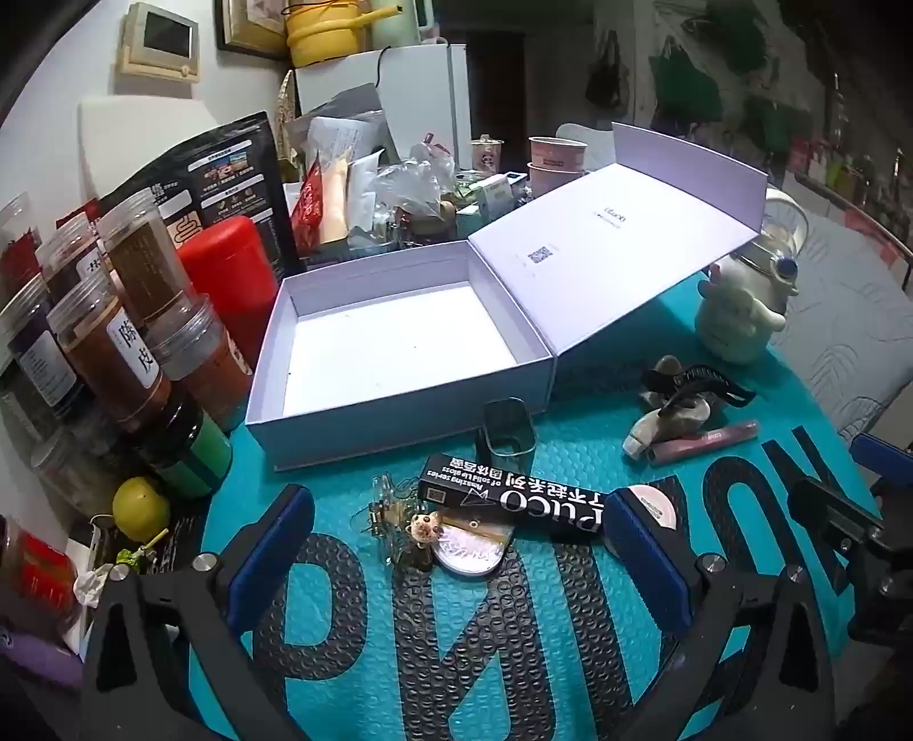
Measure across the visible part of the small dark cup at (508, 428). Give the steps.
True size ≈ 4.8 cm
Edges: (500, 469), (514, 398)
Size in the image = √((514 - 500)² + (469 - 398)²) = 72 px
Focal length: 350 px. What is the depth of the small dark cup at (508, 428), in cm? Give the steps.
Distance = focal length × true size / size in the image = 350 × 4.8 / 72 = 23.3 cm
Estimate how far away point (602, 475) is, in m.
0.231
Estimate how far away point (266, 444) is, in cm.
22.5
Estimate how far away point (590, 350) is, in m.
0.325
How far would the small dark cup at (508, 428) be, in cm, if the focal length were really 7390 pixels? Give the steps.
Distance = focal length × true size / size in the image = 7390 × 4.8 / 72 = 492.7 cm
